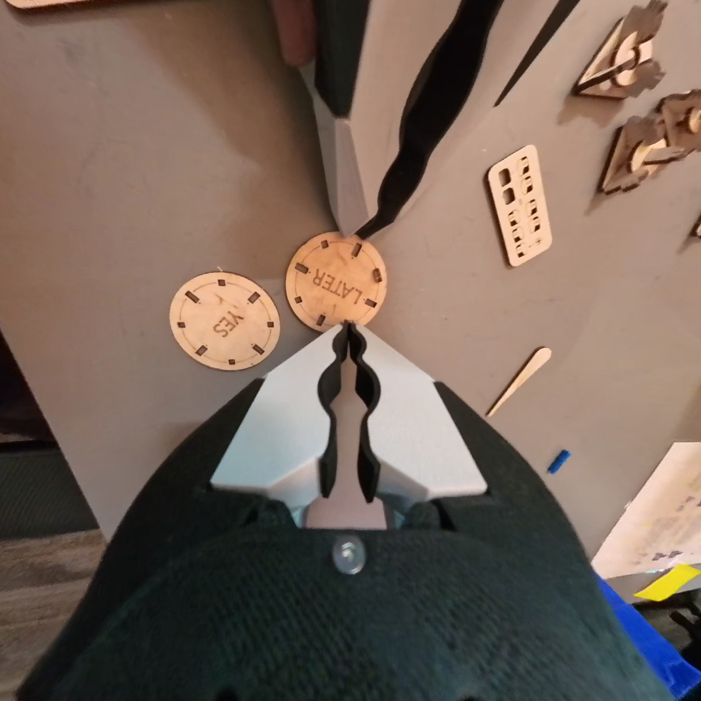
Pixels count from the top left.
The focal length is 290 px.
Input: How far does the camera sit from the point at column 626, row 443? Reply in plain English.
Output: The z-distance from the camera to the point at column 626, row 443 is 25.5 cm.
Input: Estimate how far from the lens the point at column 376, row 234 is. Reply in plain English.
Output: The z-distance from the camera to the point at column 376, row 234 is 14.8 cm.
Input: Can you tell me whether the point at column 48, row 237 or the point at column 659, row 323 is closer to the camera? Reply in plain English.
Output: Comparing the point at column 48, row 237 and the point at column 659, row 323, the smaller distance from the camera belongs to the point at column 48, row 237.
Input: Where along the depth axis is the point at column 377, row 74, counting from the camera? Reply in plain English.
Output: The distance from the camera to the point at column 377, row 74 comes out to 7.0 cm.
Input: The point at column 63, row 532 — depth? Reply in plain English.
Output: The camera depth at the point at column 63, row 532 is 25.6 cm.
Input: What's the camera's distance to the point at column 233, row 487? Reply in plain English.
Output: Seen from the camera, the point at column 233, row 487 lies at a depth of 6.4 cm.
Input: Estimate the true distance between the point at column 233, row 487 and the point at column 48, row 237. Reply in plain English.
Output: The Euclidean distance from the point at column 233, row 487 to the point at column 48, row 237 measures 14.2 cm.
